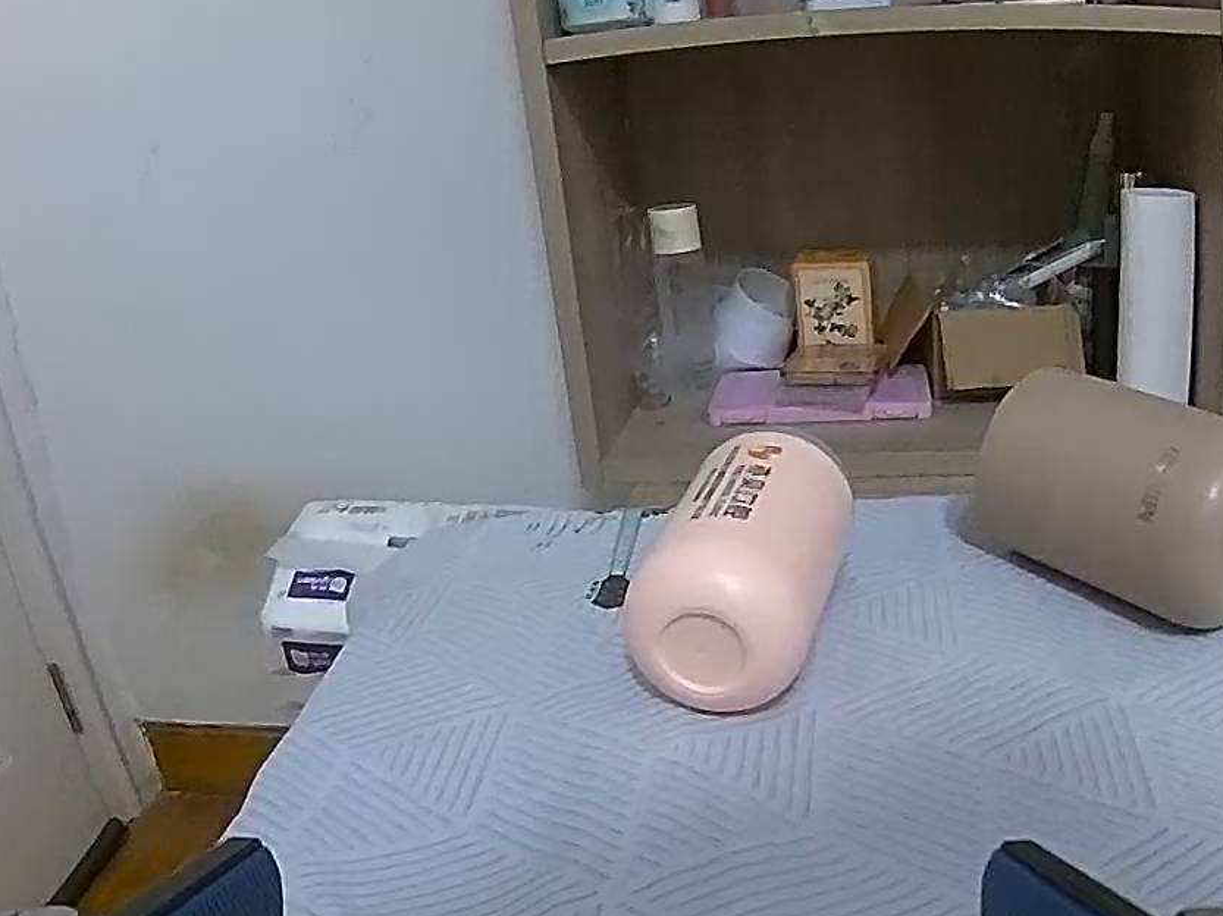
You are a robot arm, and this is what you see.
[request] In terms of the image's left and right, which way does the pale patterned cloth at (755, 849) go to reach the brown cup at (1129, 496)?
A: right B: left
[reply] A
[request] which direction does the brown cup at (1129, 496) need to be dragged to reach the pink cup at (740, 587), right or left?
A: right B: left
[reply] B
[request] Does the pink cup at (740, 587) measure over 0.03 meters across?
A: No B: Yes
[reply] B
[request] Toward the pale patterned cloth at (755, 849), does the brown cup at (1129, 496) need to move up or down in the image?
A: down B: up
[reply] A
[request] Using the pale patterned cloth at (755, 849) as the anchor, which vertical direction in the image is the pink cup at (740, 587)? Select up or down.
A: down B: up
[reply] B
